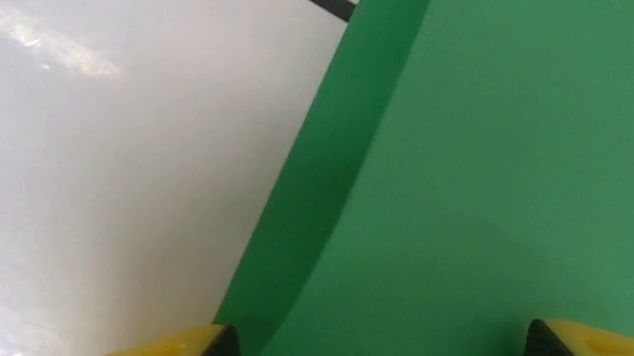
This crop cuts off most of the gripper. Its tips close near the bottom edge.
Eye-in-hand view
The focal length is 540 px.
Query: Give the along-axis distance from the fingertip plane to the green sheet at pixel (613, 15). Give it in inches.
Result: approx. 1.7 inches
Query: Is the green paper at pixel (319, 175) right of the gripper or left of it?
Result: left
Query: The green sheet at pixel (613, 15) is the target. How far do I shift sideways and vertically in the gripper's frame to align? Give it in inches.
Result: right: 1.9 inches; up: 1.9 inches
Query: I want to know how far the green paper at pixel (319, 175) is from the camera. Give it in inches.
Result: approx. 3.9 inches
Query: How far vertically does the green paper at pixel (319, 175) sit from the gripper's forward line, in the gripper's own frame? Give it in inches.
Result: up: 1.0 inches
